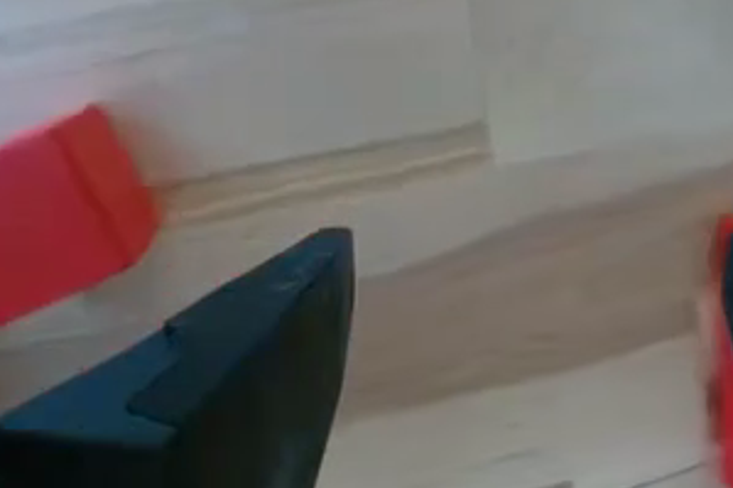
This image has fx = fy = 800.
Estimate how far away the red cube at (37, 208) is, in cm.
14.9
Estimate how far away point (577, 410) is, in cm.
21.0
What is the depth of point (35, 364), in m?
0.183
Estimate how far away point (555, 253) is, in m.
0.201
